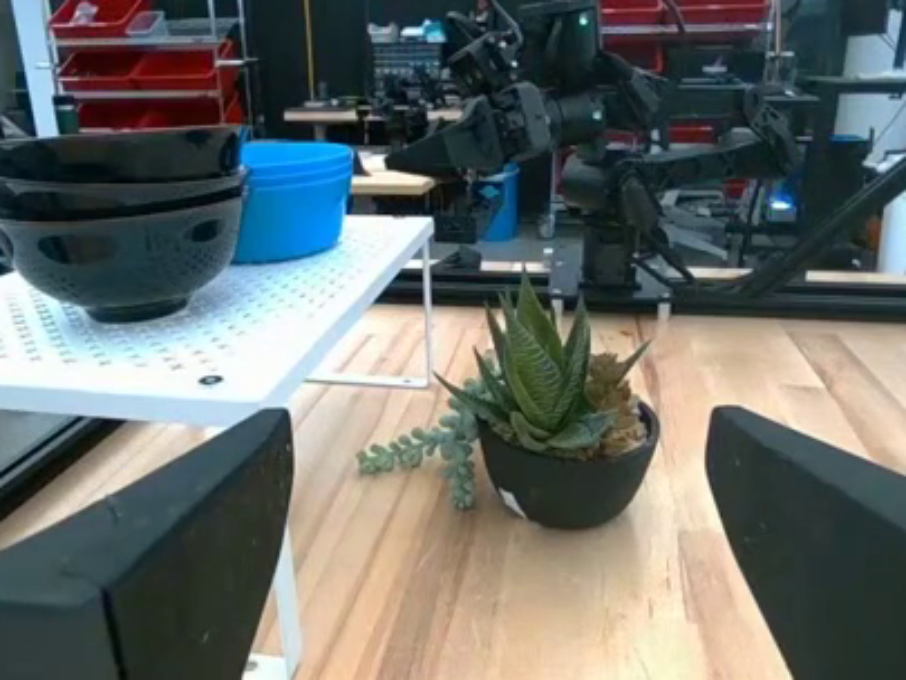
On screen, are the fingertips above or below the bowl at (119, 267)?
Below.
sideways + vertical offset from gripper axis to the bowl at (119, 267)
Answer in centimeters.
Left 14.7 centimeters / down 2.7 centimeters.
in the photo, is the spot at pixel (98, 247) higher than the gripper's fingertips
Yes.
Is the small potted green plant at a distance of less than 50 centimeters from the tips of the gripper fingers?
Yes.
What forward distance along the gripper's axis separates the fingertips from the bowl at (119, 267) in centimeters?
19.7 centimeters.
